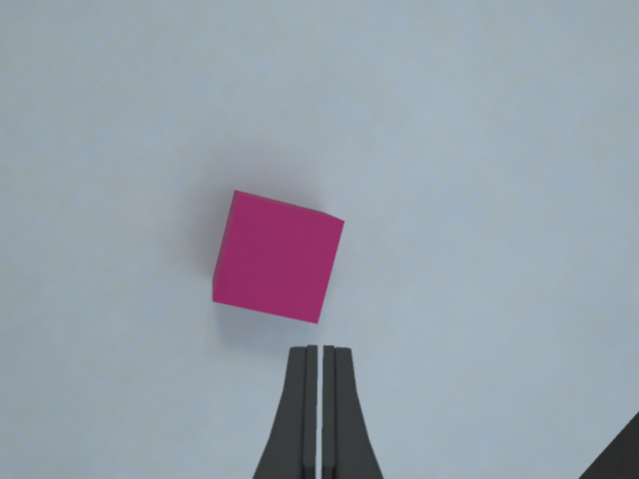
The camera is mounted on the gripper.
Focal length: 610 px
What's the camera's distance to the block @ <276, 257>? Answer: 22.7 centimetres
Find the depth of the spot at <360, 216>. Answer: 27.3 centimetres
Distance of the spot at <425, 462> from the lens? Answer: 29.4 centimetres
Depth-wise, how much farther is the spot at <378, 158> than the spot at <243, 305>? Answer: 4.4 centimetres
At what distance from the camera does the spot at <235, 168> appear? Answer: 26.0 centimetres
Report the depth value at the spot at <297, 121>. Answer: 26.3 centimetres
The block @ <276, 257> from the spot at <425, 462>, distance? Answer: 13.9 centimetres
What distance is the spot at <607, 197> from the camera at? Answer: 29.3 centimetres
